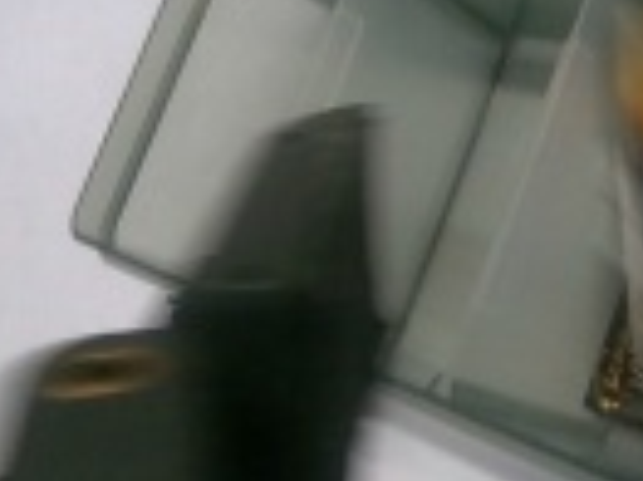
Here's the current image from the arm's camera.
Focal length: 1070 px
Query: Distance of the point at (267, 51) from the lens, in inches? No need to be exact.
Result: around 9 inches
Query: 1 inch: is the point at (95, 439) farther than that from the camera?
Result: yes
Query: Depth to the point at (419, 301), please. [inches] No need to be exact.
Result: around 8 inches
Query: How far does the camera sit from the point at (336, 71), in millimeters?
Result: around 175 millimeters
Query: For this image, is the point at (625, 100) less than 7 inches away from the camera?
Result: yes
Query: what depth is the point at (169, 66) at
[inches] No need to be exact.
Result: around 8 inches
